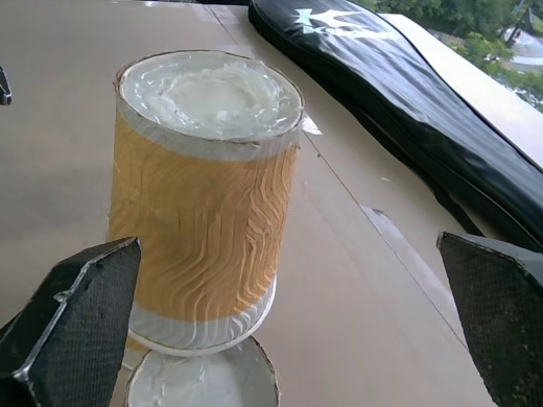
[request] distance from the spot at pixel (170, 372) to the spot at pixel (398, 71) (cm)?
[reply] 44.6
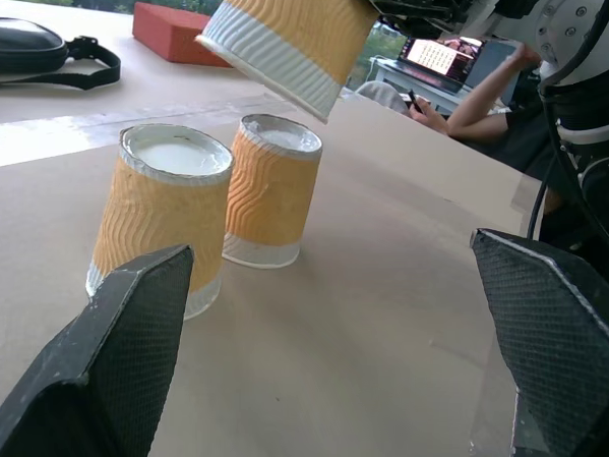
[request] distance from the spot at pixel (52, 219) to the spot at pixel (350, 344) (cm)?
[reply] 19.4
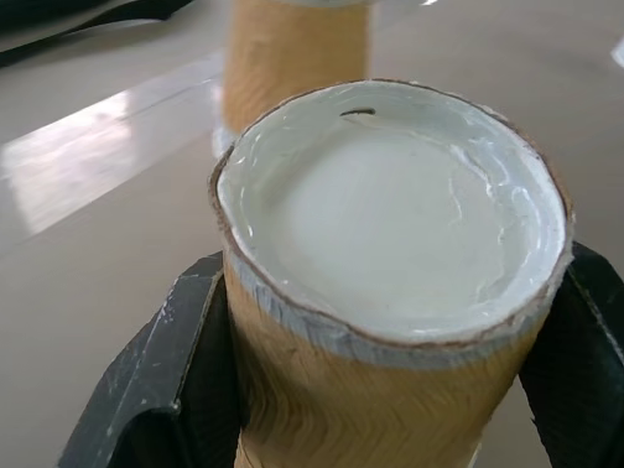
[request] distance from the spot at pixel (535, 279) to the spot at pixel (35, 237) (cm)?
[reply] 17.9
